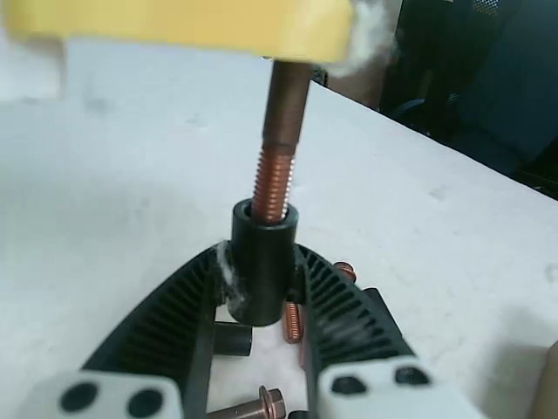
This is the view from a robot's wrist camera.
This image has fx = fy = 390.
i need the depth for point (x=116, y=203)
1. 582mm
2. 309mm
3. 164mm
4. 1094mm
2. 309mm
Give the depth of the loose sleeve at (x=231, y=340) relative to the camera.
1. 151mm
2. 316mm
3. 219mm
4. 104mm
3. 219mm
Now determine: point (x=93, y=64) or point (x=173, y=258), which is farther from the camera?
1. point (x=93, y=64)
2. point (x=173, y=258)
1. point (x=93, y=64)
By how much does the camera's distance to point (x=449, y=362) exceed its distance to point (x=16, y=369)?
1. 50mm
2. 238mm
3. 109mm
4. 520mm
1. 50mm
depth from camera for point (x=477, y=309)
1. 291mm
2. 620mm
1. 291mm
Depth of point (x=423, y=149) from the viewer?
1. 155mm
2. 269mm
3. 468mm
3. 468mm
